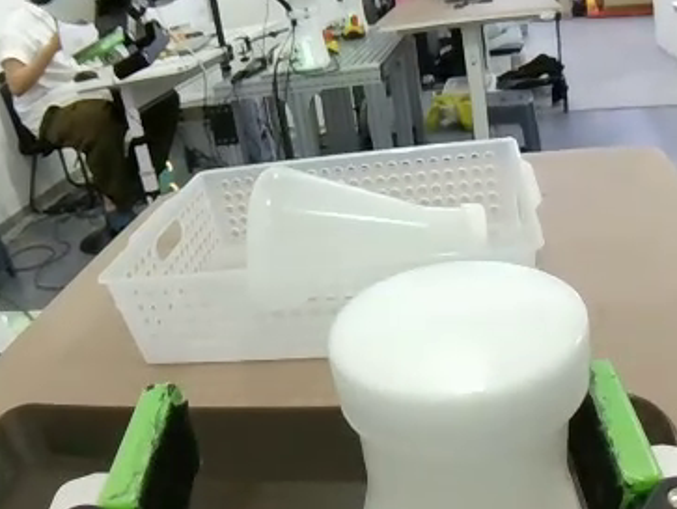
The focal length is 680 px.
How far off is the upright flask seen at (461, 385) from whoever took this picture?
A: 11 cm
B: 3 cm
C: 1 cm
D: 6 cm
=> A: 11 cm
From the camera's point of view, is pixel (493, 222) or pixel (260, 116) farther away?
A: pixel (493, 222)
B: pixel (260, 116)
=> B: pixel (260, 116)
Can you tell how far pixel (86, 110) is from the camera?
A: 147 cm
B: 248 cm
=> B: 248 cm
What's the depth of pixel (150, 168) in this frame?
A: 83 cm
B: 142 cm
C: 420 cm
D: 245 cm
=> D: 245 cm
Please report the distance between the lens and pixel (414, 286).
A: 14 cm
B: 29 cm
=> A: 14 cm
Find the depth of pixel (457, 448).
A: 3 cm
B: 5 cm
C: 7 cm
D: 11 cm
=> D: 11 cm
